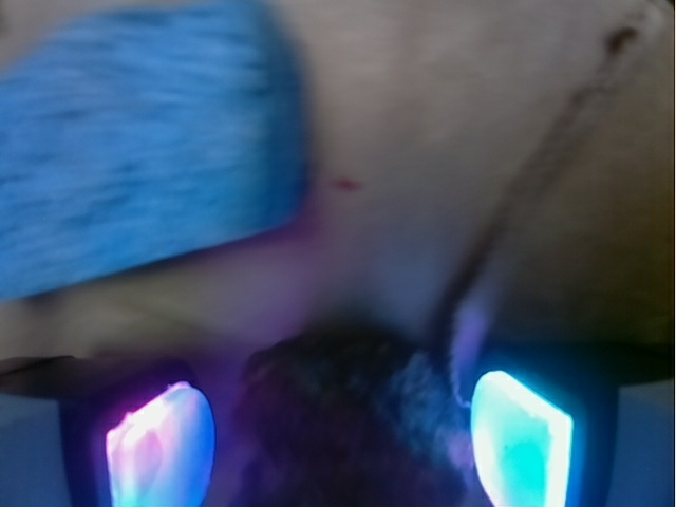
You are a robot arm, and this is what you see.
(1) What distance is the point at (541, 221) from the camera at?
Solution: Around 0.067 m.
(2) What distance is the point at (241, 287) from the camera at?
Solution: Around 0.079 m.
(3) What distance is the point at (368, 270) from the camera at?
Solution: Around 0.074 m.
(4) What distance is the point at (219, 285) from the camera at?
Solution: Around 0.079 m.
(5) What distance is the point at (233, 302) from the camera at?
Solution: Around 0.079 m.
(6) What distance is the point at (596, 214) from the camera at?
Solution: Around 0.065 m.
